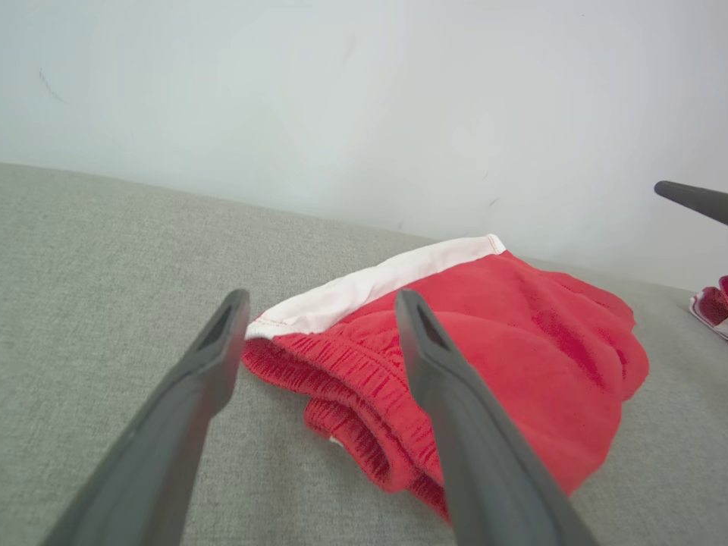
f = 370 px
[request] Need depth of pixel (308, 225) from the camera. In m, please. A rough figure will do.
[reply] 0.32m
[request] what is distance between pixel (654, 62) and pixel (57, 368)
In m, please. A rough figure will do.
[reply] 0.66m
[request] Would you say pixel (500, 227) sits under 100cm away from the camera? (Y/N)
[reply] Y
